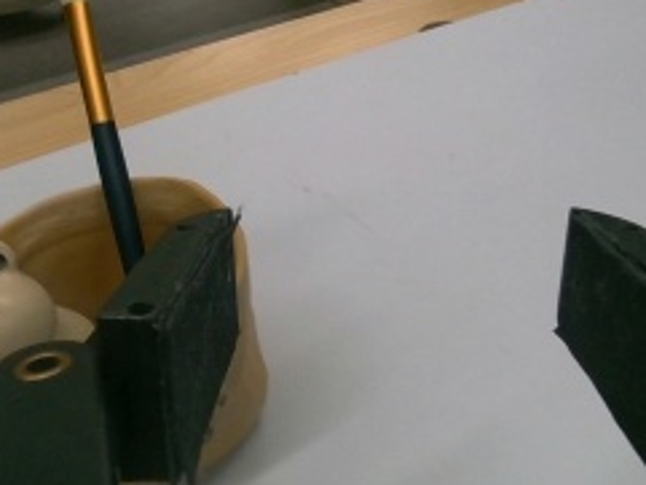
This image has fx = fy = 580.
- Under 30 cm from the camera, point column 28, row 322? Yes or no?
= yes
- Camera-wise, point column 170, row 172 or point column 628, row 84, which is closer?
= point column 170, row 172
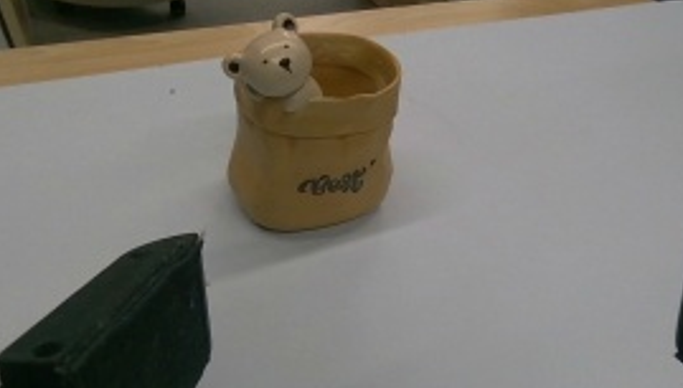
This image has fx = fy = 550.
- Under 10 cm from the camera, the tan sack-shaped cup at pixel column 316, row 133? Yes or no?
= no
- Camera-wise, point column 425, row 313 or point column 13, row 6, which is closer?
= point column 425, row 313
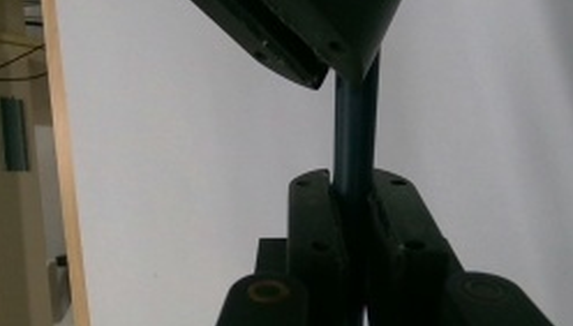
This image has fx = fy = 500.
- Under 8 cm from the camera, point column 548, row 225? Yes or no?
= no
- Camera-wise, point column 24, row 123 or point column 449, row 280, which is closer?
= point column 449, row 280
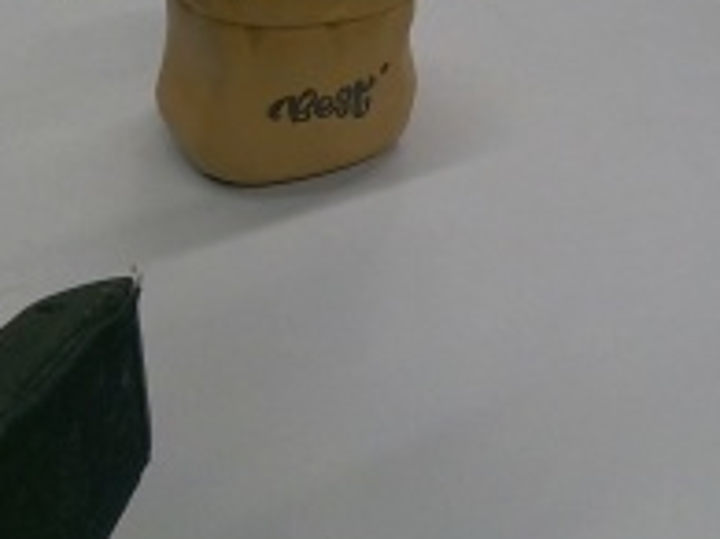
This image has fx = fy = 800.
- Under 10 cm from the camera, point column 411, row 448? Yes or no?
= no
- Camera-wise, point column 714, row 448 or point column 529, row 35, which is closer?
= point column 714, row 448
